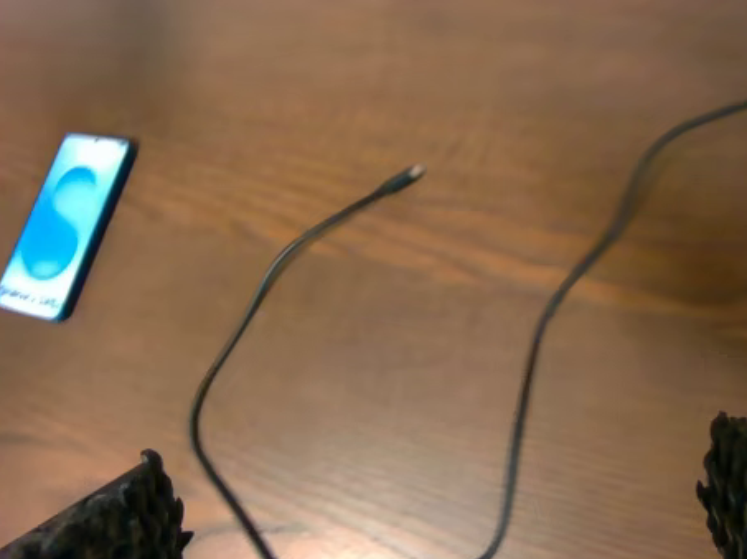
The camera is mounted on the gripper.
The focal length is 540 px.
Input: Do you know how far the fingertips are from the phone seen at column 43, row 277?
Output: 44.7 cm.
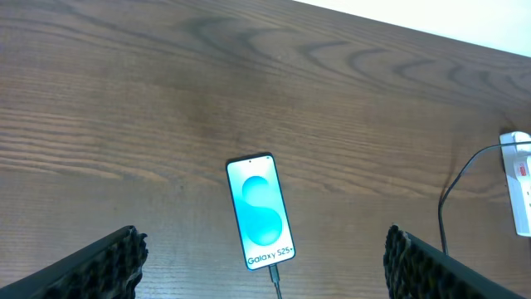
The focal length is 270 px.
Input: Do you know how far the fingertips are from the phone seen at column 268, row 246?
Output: 31.2 cm.
